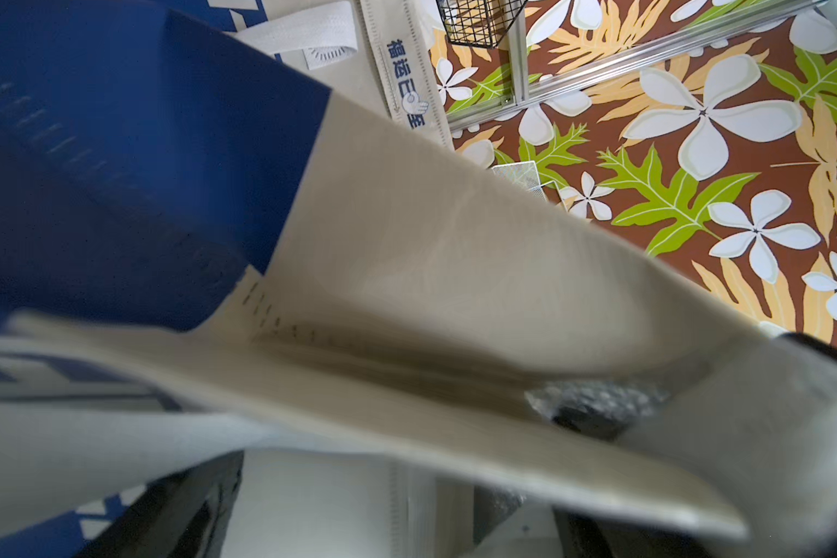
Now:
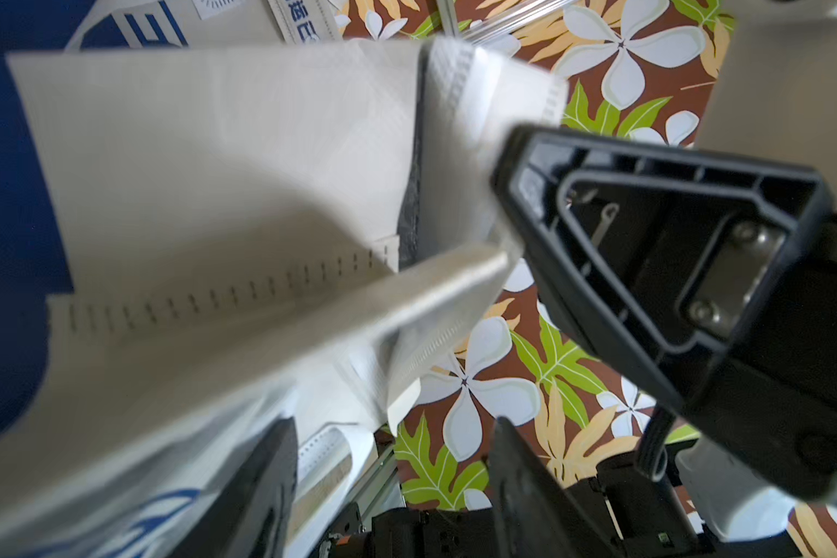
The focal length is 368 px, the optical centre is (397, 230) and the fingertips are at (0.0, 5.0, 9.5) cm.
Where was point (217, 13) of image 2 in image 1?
[324, 65]
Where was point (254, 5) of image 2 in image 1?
[360, 61]
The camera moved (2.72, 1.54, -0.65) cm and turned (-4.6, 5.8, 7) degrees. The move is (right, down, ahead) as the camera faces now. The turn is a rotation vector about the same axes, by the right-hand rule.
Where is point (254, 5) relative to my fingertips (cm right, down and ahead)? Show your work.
Same point in image 1: (360, 61)
Lens distortion: small
Corrected for the turn = (360, 61) rotated by (4.6, -5.8, -7) degrees = (296, 29)
Disparity in x = 296 - 254 = 42 px
Pixels from centre = 296 - 397 = -101 px
Depth = (focal length * move right - pixels from centre * move ahead) / disparity = (368 * 2.72 - (-101) * (-0.65)) / 42 = (1000.96 - 65.65) / 42 = 935.31 / 42 = 22.3 cm
Right of the camera ~ -8.6 cm
Down from the camera ~ -12.8 cm
Offset = (right, down, depth) - fingertips = (-8.6, -12.8, 22.3) - (0.0, 5.0, 9.5) = (-8.6, -17.8, 12.8) cm
Would closing now pinch that exact spot? no
